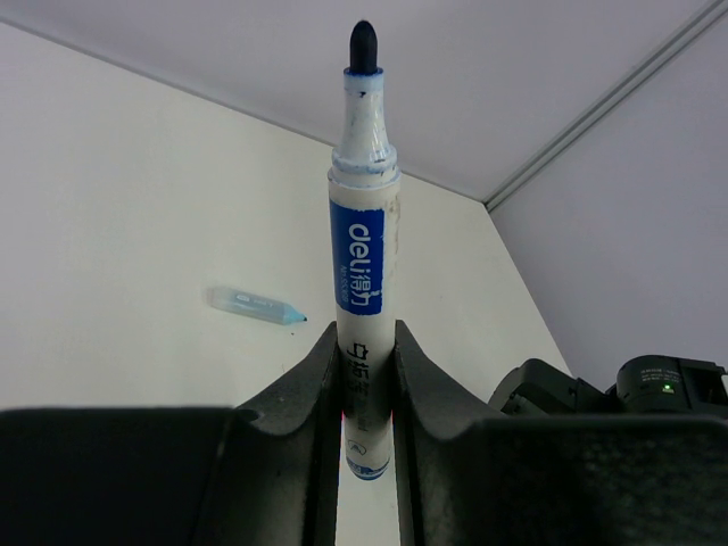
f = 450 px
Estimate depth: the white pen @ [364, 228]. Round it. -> Around 0.09 meters.
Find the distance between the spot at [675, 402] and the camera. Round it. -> Around 0.31 meters.
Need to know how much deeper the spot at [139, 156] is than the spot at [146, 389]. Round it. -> Around 0.13 meters.
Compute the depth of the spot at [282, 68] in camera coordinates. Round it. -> Around 0.64 meters.
